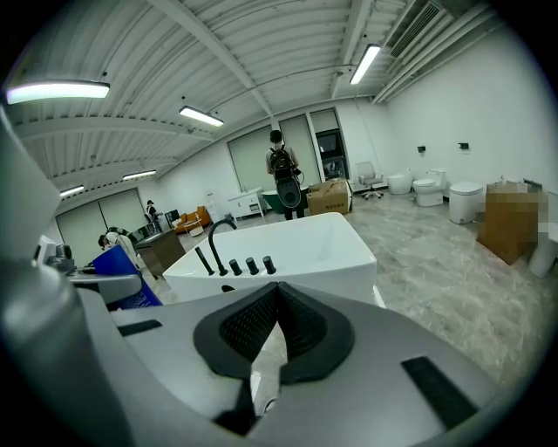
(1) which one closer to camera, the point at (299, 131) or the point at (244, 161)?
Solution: That's the point at (299, 131).
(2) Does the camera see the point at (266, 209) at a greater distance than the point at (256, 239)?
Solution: yes
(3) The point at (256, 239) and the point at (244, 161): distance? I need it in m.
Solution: About 3.58 meters apart.
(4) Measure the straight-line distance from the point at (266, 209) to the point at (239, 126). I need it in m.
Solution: I'd say 2.73 meters.
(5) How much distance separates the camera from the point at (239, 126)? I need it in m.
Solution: 3.33 meters or so.
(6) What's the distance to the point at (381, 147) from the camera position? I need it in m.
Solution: Roughly 2.90 meters.
